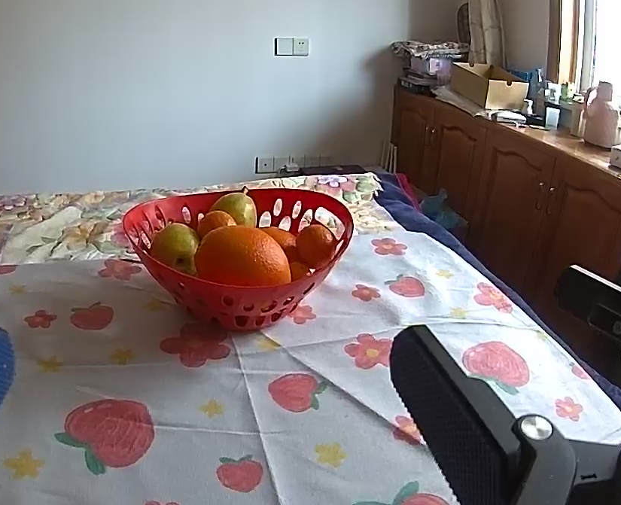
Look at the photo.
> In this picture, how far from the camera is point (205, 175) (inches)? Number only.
89.5
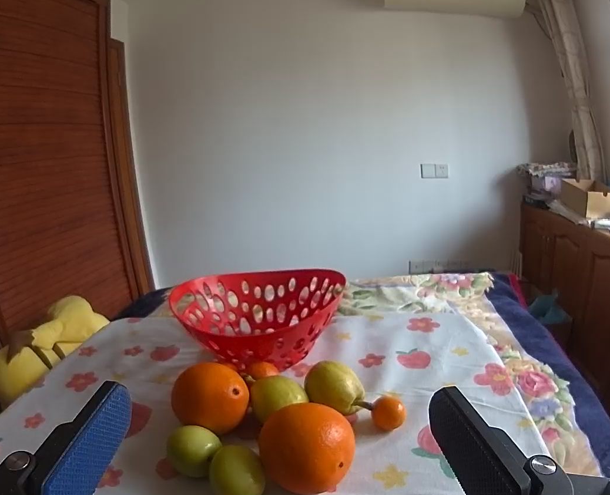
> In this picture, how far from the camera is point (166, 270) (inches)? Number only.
97.8
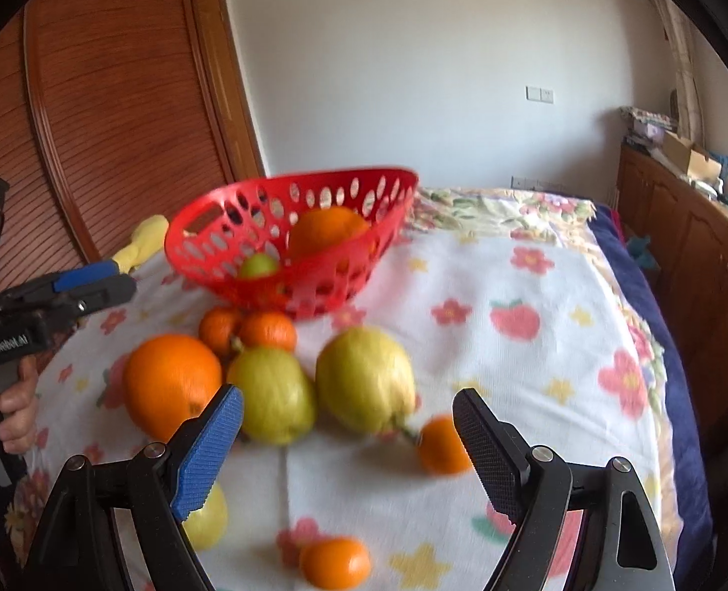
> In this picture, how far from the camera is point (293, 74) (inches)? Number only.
65.2
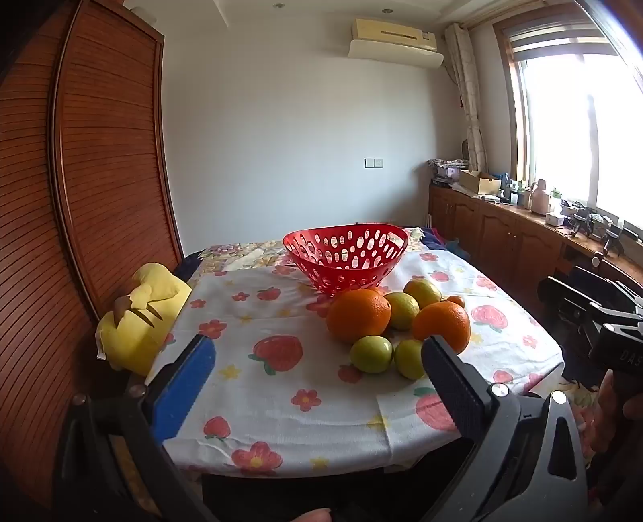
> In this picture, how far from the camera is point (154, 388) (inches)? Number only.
2.6
